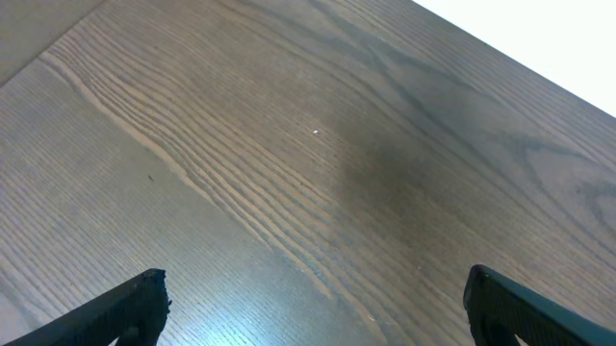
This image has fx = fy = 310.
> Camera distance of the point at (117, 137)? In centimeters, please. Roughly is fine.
35 cm
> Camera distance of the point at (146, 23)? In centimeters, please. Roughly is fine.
39 cm
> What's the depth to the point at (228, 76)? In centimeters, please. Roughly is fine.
37 cm
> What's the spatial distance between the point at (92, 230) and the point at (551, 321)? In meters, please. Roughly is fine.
0.37 m
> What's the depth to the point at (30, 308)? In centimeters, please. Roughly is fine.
30 cm
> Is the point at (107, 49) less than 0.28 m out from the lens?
no
